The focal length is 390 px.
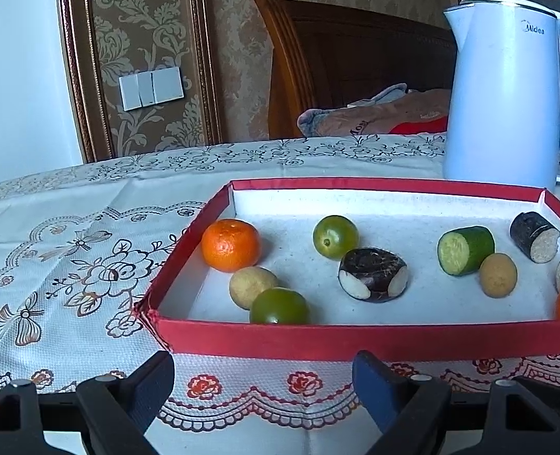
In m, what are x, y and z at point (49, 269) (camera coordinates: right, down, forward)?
(-0.205, 0.034, 0.302)

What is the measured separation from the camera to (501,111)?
1.155 feet

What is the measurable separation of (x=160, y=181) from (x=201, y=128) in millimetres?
625

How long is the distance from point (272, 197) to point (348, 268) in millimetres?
134

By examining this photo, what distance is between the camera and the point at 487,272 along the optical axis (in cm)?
22.7

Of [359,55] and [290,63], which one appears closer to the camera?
[290,63]

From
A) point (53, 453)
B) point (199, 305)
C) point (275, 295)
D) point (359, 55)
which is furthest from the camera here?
point (359, 55)

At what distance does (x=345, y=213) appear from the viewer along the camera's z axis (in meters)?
0.35

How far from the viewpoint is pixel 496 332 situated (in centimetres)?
17.1

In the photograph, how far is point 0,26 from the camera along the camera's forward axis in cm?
63.3

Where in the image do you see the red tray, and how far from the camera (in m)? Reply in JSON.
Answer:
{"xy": [398, 340], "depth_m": 0.180}

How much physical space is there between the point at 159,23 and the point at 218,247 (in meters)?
0.86

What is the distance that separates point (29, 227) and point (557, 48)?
0.64 metres

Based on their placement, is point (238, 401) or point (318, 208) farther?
point (318, 208)

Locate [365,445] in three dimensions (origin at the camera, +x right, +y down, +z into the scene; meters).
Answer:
(0.039, 0.096, 0.150)

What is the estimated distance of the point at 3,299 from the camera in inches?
10.39

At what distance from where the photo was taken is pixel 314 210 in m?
0.35

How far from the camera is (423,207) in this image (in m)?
0.34
